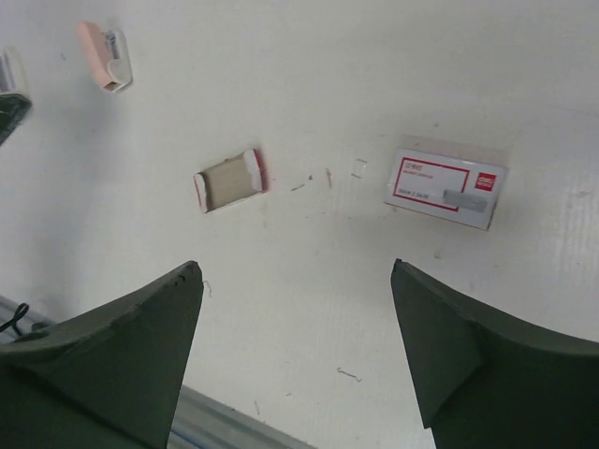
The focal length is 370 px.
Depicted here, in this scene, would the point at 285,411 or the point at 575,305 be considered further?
the point at 285,411

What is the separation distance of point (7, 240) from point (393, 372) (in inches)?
24.73

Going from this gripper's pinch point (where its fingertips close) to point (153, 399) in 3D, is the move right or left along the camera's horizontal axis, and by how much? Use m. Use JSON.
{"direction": "left", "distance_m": 0.040}

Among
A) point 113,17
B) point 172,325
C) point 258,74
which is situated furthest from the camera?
point 113,17

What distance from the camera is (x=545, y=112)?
0.692 feet

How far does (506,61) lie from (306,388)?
285 millimetres

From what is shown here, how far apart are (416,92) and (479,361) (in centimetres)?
21.0

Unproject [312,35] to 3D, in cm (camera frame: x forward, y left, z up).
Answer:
(28.1, -0.9, 14.9)

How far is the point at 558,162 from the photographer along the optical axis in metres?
0.210

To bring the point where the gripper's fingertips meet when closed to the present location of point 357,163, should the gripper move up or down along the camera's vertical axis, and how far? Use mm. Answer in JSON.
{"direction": "up", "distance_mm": 65}

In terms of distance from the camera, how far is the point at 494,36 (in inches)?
8.66

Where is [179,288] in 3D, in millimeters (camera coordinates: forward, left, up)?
(121, 41, -21)

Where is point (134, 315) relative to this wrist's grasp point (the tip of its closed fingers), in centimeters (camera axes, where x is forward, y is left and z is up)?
(-5.9, 4.0, -0.4)

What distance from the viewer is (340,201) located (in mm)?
282

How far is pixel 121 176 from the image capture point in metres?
0.416

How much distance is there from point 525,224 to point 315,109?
16.8cm

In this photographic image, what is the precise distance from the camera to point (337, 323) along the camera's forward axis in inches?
11.53

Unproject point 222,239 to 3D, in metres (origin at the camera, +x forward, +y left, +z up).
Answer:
(0.347, 0.075, -0.012)

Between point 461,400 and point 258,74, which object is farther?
point 258,74

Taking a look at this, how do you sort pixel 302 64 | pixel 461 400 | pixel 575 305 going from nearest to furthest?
pixel 461 400 → pixel 575 305 → pixel 302 64

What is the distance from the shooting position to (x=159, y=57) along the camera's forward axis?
368 mm

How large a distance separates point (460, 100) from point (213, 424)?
1.238 ft

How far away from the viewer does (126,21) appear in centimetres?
38.8

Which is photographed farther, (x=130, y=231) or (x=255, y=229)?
(x=130, y=231)

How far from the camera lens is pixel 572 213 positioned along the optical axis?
20.9cm

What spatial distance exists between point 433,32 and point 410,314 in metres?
0.199

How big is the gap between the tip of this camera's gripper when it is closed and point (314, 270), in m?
0.151
